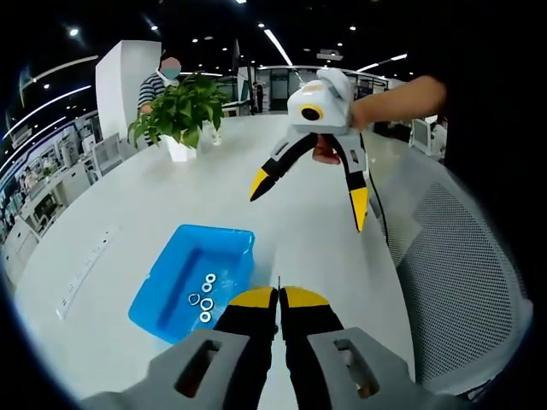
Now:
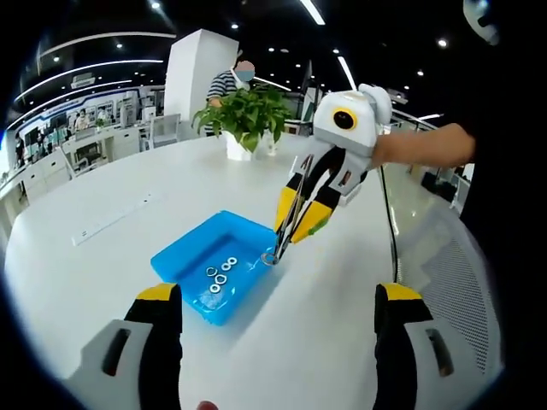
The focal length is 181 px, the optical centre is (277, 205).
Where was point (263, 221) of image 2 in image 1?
[228, 220]
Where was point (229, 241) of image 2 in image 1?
[199, 256]
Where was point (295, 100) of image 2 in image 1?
[228, 83]
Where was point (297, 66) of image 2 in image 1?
[224, 49]
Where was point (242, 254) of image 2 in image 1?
[217, 266]
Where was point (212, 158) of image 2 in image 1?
[158, 167]
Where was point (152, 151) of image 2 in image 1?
[101, 181]
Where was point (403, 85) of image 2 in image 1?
[336, 43]
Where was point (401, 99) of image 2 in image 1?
[335, 56]
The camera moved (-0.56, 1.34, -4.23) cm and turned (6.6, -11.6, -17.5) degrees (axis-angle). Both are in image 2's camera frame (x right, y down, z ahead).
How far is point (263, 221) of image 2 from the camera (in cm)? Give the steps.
Match in image 1: (228, 220)
Lens distortion: small
With the camera's turn undone = (228, 220) rotated by (-6.6, 11.6, 17.5) degrees = (260, 230)
Parallax in y = 230 − 221 = 9 px, too small to triangulate
Estimated depth ≈ 39.3 cm
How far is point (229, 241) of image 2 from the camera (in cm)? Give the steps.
Match in image 1: (199, 256)
Lens distortion: too large to triangulate
Estimated depth ≈ 31.8 cm
